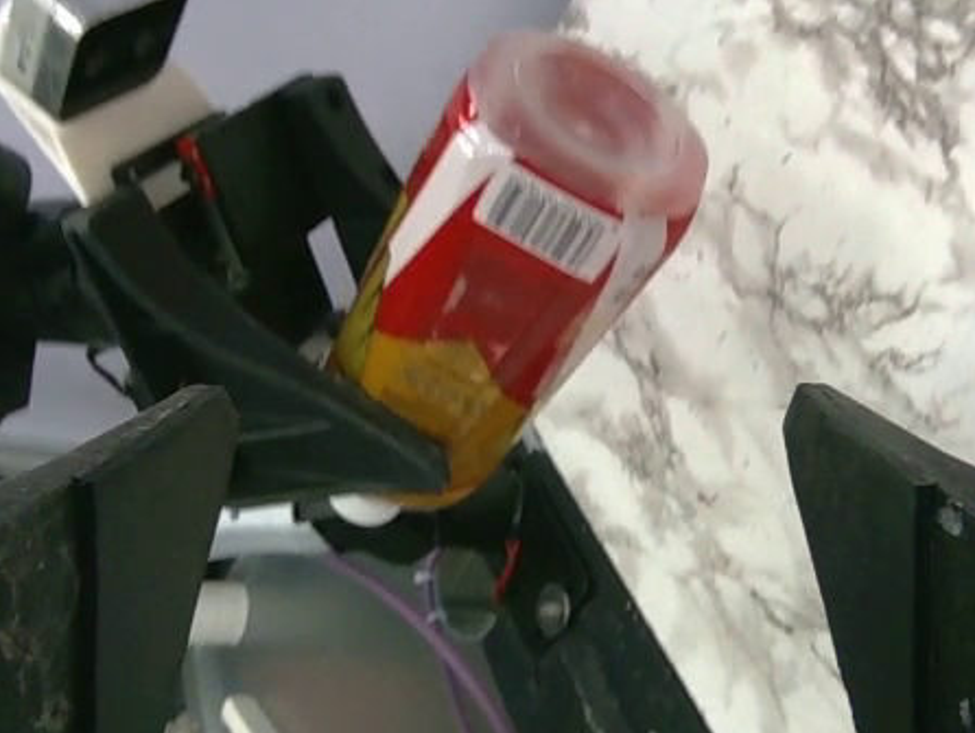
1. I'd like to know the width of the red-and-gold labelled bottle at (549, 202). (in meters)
about 0.061 meters
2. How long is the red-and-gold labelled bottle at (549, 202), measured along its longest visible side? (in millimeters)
about 114 millimeters
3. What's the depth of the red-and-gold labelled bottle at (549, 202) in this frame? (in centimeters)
about 21.4 centimeters
